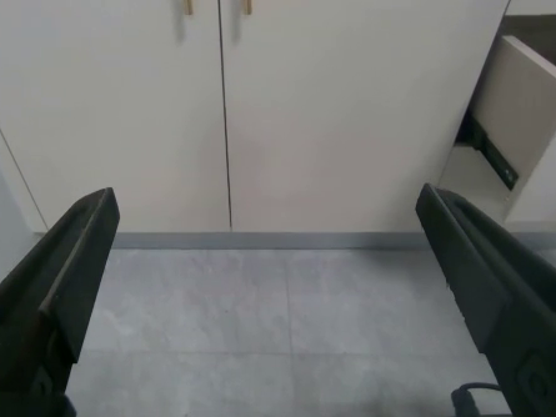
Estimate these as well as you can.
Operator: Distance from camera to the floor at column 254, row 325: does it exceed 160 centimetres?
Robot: No.
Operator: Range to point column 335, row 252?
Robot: 104.2 centimetres or so.
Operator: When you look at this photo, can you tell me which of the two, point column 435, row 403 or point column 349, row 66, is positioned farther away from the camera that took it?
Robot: Point column 435, row 403.
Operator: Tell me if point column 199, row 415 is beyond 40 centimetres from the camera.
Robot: Yes.
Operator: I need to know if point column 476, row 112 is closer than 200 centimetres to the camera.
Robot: Yes.
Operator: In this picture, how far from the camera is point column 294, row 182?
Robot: Close to 82.2 centimetres.
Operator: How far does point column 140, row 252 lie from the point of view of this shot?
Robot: Its depth is about 100.5 centimetres.
